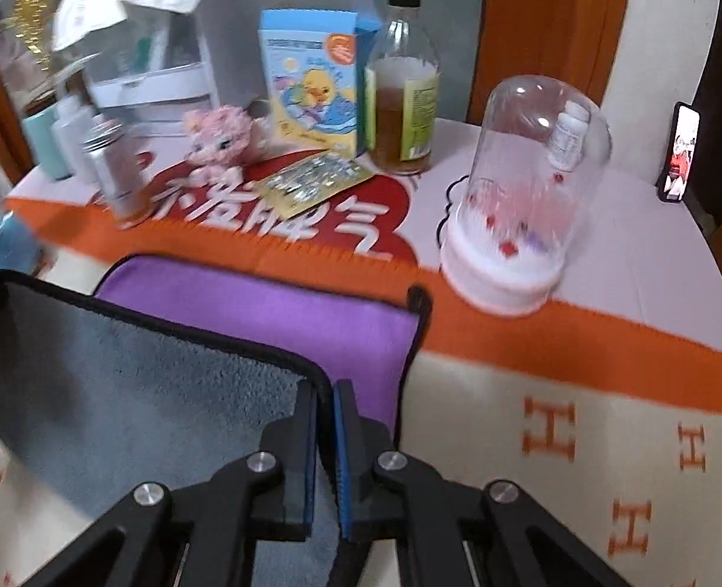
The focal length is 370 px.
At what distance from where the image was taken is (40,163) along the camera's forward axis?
0.376 m

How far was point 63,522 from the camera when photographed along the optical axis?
0.158 m

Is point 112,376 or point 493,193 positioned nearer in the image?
point 112,376

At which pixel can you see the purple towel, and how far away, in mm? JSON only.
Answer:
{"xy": [262, 319], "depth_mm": 266}

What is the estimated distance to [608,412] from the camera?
231 mm

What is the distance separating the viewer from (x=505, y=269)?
25.6 cm

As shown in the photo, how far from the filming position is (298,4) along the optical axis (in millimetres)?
290

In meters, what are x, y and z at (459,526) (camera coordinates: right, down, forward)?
(0.023, 0.050, 0.065)

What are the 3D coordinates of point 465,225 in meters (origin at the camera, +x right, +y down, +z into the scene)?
(0.083, -0.053, 0.275)

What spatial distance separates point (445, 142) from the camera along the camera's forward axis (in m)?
0.442

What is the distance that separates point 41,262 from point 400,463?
448mm

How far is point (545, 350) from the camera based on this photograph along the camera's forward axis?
0.867 ft

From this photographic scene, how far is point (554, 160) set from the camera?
7.69 inches

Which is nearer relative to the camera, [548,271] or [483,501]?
[483,501]

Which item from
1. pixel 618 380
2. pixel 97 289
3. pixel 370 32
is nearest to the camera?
pixel 618 380

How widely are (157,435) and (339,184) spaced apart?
297mm

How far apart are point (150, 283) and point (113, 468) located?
0.590 ft

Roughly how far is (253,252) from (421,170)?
0.704 feet
